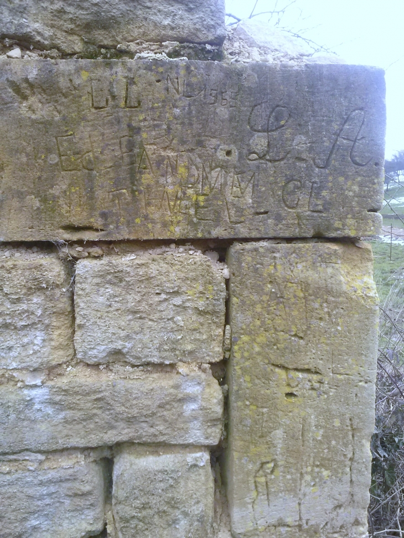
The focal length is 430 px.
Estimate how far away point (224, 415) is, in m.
0.670
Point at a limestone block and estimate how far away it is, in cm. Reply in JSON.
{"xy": [300, 390], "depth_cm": 63.4}
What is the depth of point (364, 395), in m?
0.633
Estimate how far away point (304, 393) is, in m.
0.634
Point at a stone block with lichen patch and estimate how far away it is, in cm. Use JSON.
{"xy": [150, 308], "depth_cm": 62.8}
